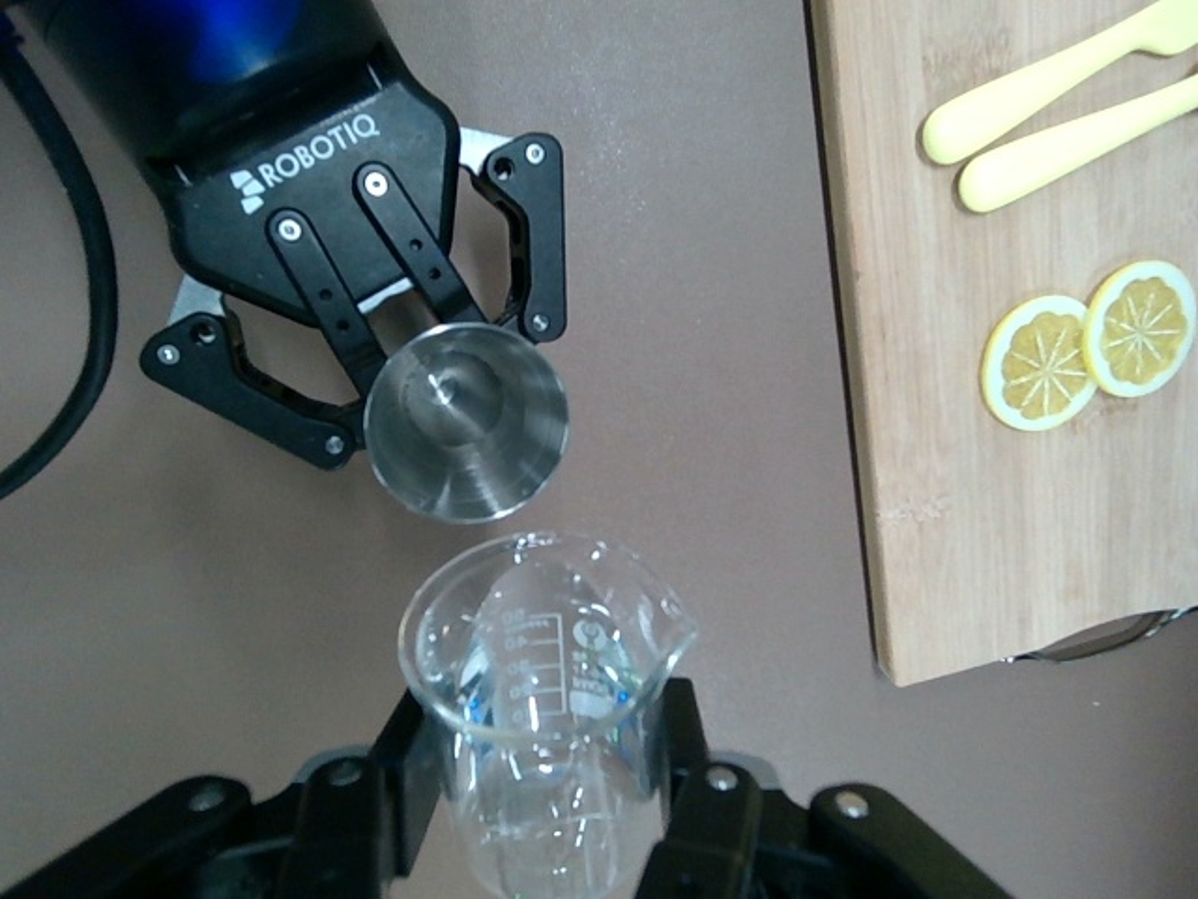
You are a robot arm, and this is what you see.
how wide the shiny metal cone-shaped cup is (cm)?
About 4 centimetres
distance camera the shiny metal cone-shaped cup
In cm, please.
About 15 centimetres
